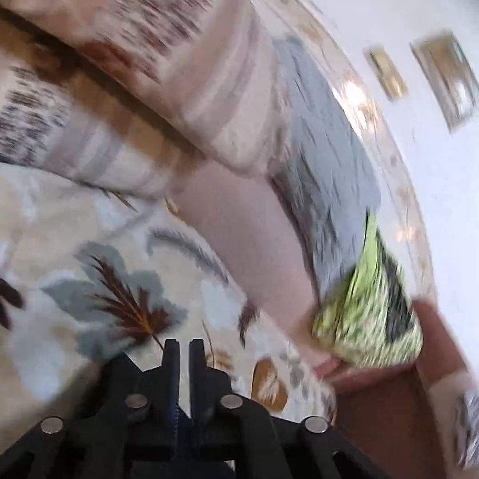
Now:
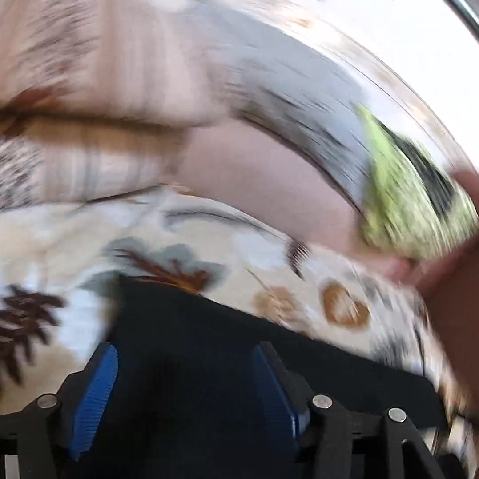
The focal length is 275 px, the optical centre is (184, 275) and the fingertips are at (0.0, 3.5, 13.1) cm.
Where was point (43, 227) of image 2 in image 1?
[30, 199]
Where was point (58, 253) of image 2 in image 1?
[33, 236]
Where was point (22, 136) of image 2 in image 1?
[56, 85]
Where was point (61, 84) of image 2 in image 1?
[141, 58]
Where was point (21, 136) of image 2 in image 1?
[54, 85]
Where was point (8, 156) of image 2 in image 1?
[31, 100]
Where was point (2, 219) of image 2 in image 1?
out of view
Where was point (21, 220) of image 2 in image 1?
[11, 181]
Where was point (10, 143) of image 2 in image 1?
[40, 87]
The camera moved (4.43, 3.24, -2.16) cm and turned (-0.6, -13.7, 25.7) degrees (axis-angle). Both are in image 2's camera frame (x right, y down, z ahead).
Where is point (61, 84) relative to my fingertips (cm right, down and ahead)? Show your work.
In image 1: (141, 58)
Lens distortion: too large to triangulate
Depth ≈ 16.8 cm
Right of the camera ≈ -10.1 cm
Down from the camera ≈ -15.7 cm
From the fingertips = (right, down, depth) - fingertips = (-10.1, -15.7, 16.8) - (0.0, 3.5, 13.1) = (-10.1, -19.2, 3.7) cm
If I closed now, would that point be between the fingertips? no
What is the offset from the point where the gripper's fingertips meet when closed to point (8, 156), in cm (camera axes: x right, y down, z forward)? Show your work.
In image 1: (31, 100)
Lens distortion: large, but it mostly cancels out here
Without the rotation = (31, 100) rotated by (0.6, 13.7, -25.7) degrees = (54, 178)
Shift in x = 54 - 8 = 46 px
Pixels from centre = 54 - 184 = -130 px
Depth = (focal length · move right - pixels from centre · move ahead) / shift = (275 · 4.43 - (-130) · (-2.16)) / 46 = (1218.25 - 280.8) / 46 = 937.45 / 46 = 20.4 cm
Right of the camera ≈ -16.8 cm
Down from the camera ≈ -11.4 cm
From the fingertips = (right, down, depth) - fingertips = (-16.8, -11.4, 20.4) - (0.0, 3.5, 13.1) = (-16.8, -14.9, 7.3) cm
If I closed now, would that point be between the fingertips? no
